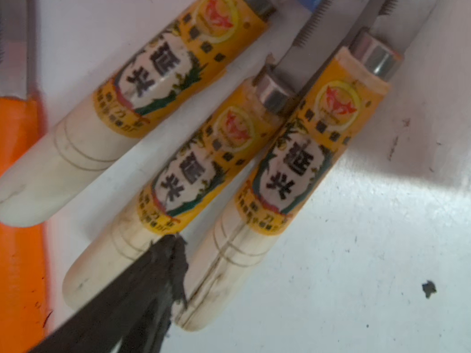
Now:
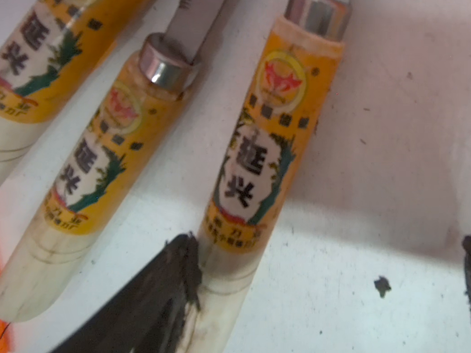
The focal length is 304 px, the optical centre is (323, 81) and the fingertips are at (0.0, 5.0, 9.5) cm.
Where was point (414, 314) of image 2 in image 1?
[452, 312]
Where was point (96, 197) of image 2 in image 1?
[193, 205]
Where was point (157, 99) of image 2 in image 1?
[270, 125]
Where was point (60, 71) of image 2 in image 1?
[178, 95]
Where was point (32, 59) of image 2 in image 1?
[158, 84]
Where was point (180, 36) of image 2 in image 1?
[290, 69]
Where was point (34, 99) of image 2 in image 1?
[149, 118]
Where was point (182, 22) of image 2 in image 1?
[294, 58]
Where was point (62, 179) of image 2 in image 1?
[164, 187]
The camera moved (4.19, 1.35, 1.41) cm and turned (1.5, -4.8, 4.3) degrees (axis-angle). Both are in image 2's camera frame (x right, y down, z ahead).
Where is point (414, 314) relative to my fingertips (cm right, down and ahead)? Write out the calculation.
Same point in image 1: (452, 312)
Lens distortion: small
With the camera's turn undone = (452, 312) rotated by (-1.5, 4.8, -4.3) degrees = (505, 323)
Shift in x = 505 - 414 = 91 px
Pixels from centre = 505 - 323 = 182 px
Depth = (focal length · move right - pixels from centre · move ahead) / shift = (304 · 4.19 - 182 · 1.41) / 91 = (1273.76 - 256.62) / 91 = 1017.14 / 91 = 11.2 cm
Right of the camera ≈ 3.3 cm
Down from the camera ≈ 8.1 cm
Offset = (right, down, depth) - fingertips = (3.3, 8.1, 11.2) - (0.0, 5.0, 9.5) = (3.3, 3.1, 1.7) cm
Between the fingers? no
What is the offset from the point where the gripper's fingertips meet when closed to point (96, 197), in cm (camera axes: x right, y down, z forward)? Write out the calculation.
Same point in image 1: (193, 205)
Lens distortion: small
With the camera's turn undone = (193, 205) rotated by (-1.5, 4.8, -4.3) degrees = (230, 219)
Shift in x = 230 - 96 = 134 px
Pixels from centre = 230 - 323 = -93 px
Depth = (focal length · move right - pixels from centre · move ahead) / shift = (304 · 4.19 - (-93) · 1.41) / 134 = (1273.76 - (-131.13)) / 134 = 1404.89 / 134 = 10.5 cm
Right of the camera ≈ -7.9 cm
Down from the camera ≈ 3.7 cm
Offset = (right, down, depth) - fingertips = (-7.9, 3.7, 10.5) - (0.0, 5.0, 9.5) = (-7.9, -1.3, 1.0) cm
Between the fingers? no
